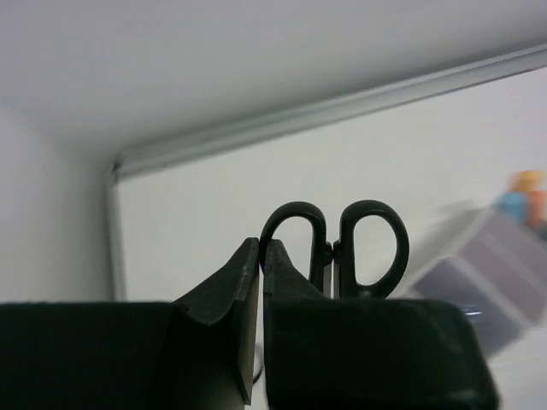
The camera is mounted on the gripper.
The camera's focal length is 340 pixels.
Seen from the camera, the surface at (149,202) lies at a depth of 51 centimeters.
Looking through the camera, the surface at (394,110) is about 52 centimeters away.
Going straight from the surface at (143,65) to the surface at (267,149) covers 21 centimeters.
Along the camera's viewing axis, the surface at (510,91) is 51 centimeters out.
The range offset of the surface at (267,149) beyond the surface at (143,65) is 7 centimeters.
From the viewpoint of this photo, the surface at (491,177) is 47 centimeters away.
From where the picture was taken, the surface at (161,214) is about 50 centimeters away.
